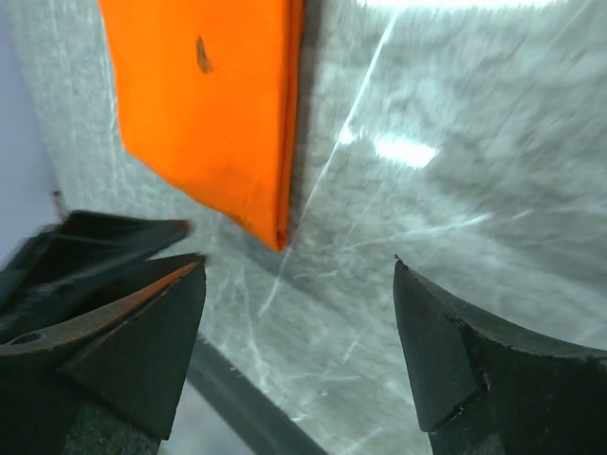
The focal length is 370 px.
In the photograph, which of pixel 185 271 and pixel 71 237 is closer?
pixel 185 271

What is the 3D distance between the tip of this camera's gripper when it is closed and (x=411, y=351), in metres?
0.052

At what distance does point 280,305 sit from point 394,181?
0.514ft

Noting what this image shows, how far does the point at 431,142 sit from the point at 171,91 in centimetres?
18.9

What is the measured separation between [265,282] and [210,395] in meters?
0.267

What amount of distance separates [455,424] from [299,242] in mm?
180

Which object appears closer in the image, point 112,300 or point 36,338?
point 36,338

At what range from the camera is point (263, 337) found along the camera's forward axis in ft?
1.110

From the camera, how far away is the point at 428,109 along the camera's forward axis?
0.535ft

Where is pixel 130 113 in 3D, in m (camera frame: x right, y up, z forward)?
(-0.157, 0.098, 0.323)

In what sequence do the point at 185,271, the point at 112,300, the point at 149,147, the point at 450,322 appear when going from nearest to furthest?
the point at 450,322
the point at 185,271
the point at 112,300
the point at 149,147

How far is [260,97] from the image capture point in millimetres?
207

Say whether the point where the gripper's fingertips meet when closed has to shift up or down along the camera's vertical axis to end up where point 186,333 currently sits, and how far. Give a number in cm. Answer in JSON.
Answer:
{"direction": "down", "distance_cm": 1.8}

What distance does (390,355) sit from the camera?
231mm

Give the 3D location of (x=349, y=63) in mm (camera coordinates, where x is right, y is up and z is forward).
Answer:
(19, 79, 182)

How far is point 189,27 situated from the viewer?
0.746 feet

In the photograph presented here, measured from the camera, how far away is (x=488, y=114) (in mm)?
147

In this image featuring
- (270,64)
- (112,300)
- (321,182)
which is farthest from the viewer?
(112,300)

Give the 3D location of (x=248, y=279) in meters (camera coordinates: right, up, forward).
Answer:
(-0.053, -0.046, 0.320)

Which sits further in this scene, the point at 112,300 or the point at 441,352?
the point at 112,300

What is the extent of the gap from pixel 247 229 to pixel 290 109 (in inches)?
3.72

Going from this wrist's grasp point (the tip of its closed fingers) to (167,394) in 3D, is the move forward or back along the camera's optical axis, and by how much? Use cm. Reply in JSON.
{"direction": "back", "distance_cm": 3.8}

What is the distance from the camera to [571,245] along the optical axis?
0.465 ft

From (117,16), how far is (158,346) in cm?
28.1

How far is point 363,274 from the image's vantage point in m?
0.224

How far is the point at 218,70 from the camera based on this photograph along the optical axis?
0.729 feet

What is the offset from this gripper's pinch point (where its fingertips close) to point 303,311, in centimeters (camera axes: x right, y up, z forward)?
(0.0, -4.6, 13.0)
